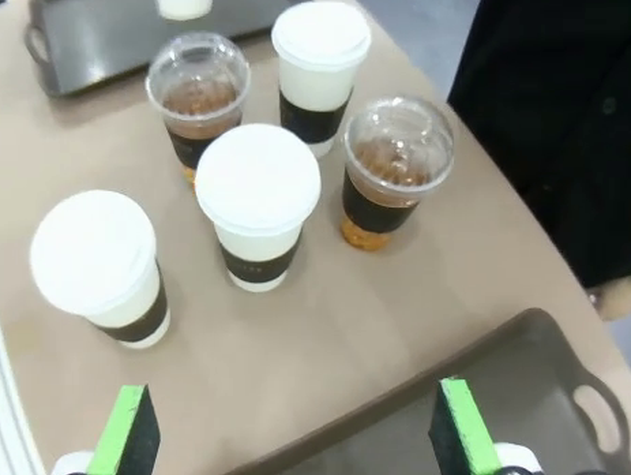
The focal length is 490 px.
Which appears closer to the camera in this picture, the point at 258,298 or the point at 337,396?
the point at 337,396

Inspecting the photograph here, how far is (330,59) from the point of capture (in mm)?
410

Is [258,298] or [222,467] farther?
[258,298]

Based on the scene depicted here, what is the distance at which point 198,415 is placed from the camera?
418 mm

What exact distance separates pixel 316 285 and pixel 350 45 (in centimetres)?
23.1

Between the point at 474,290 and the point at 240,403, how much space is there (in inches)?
10.47

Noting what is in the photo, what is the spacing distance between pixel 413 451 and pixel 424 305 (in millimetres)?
147

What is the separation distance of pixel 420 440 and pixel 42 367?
368mm

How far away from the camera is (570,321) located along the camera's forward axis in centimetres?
49.9

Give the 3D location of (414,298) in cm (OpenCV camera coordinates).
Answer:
(10.1, 6.1, 49.3)

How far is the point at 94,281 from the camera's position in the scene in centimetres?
29.6

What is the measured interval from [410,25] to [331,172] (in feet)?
5.900

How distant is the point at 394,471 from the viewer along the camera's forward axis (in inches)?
16.09

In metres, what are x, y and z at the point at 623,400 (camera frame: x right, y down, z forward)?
(0.348, 0.179, 0.459)

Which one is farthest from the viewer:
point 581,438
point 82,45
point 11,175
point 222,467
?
point 82,45

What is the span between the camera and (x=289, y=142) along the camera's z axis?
0.359m

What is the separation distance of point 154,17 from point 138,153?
0.255 m

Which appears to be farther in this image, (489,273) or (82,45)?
(82,45)

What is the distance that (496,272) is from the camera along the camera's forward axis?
51.6cm

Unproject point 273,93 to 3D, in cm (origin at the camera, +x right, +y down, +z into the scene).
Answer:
(-5.2, -18.0, 60.0)

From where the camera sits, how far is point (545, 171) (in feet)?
1.832

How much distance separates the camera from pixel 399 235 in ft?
1.719

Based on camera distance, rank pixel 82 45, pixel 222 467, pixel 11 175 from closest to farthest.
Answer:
pixel 222 467 < pixel 11 175 < pixel 82 45
